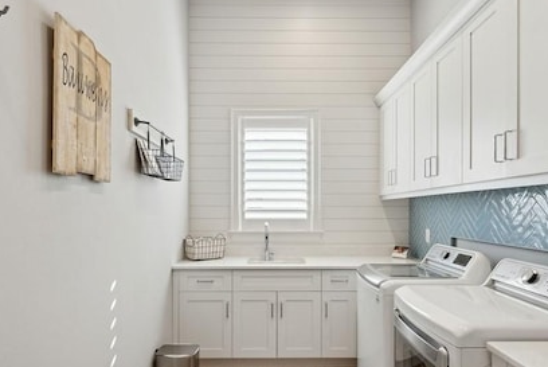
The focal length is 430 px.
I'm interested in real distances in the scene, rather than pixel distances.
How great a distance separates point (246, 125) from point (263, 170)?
46 centimetres

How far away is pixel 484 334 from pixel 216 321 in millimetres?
2401

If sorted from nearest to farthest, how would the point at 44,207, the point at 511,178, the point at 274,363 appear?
the point at 44,207 → the point at 511,178 → the point at 274,363

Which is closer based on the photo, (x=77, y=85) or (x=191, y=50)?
(x=77, y=85)

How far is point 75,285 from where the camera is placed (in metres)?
1.73

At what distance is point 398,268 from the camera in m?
2.90

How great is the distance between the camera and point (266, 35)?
4.18 metres

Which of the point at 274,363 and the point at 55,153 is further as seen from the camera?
the point at 274,363

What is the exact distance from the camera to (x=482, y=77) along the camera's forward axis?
6.85ft

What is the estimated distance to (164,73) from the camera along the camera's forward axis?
326 centimetres

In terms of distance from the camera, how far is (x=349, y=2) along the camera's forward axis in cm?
420

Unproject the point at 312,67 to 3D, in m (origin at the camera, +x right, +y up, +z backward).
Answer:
(0.36, 1.09, -4.18)

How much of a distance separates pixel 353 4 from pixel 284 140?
1444 millimetres

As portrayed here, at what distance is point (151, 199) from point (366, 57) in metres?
2.53

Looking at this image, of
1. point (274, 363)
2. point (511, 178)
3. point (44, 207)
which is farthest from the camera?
point (274, 363)

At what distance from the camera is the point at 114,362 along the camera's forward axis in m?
2.12

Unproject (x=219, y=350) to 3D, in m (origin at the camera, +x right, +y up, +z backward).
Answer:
(-0.44, -1.36, -3.41)

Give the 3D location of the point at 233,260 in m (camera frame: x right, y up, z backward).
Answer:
(-0.37, -0.70, -3.84)

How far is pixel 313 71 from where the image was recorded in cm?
417

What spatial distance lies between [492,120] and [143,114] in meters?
1.97

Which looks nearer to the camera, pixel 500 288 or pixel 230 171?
pixel 500 288

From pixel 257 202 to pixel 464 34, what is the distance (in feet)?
7.69

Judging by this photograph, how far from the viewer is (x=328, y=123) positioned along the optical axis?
13.6ft
